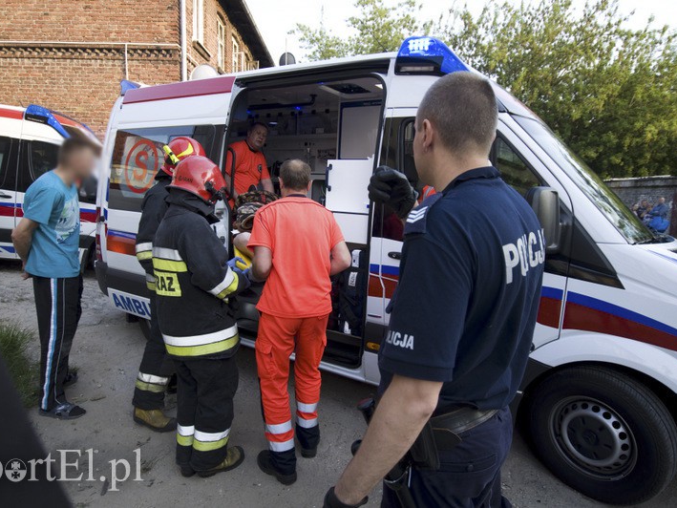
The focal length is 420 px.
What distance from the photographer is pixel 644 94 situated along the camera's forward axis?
16.7 meters

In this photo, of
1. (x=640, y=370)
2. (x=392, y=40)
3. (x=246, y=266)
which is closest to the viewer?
(x=640, y=370)

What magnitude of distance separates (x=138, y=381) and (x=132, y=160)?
7.66 ft

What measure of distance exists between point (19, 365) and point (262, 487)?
2.43 metres

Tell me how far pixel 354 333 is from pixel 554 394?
4.75 ft

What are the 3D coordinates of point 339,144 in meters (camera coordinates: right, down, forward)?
(0.01, -1.43, 5.46)

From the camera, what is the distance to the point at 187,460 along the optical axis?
262 cm

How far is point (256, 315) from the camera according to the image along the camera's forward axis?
13.0 ft

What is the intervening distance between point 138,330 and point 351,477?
14.8 ft

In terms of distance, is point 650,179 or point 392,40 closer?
point 650,179

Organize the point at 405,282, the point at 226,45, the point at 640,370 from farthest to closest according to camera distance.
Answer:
the point at 226,45 > the point at 640,370 > the point at 405,282

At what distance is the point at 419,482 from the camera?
1229mm

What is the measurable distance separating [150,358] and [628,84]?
20357 mm

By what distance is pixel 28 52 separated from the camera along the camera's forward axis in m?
10.3

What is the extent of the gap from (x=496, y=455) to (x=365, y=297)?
187cm

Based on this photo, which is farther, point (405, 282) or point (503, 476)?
point (503, 476)

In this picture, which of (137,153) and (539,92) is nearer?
(137,153)

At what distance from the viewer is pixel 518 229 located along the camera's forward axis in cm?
114

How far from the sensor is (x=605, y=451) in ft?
7.88

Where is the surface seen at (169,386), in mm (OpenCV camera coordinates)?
(-1487, 1164, 3664)

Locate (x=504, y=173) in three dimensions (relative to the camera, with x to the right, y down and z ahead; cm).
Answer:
(106, -51, 266)

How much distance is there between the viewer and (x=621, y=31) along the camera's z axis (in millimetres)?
15616

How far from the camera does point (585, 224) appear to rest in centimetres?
238
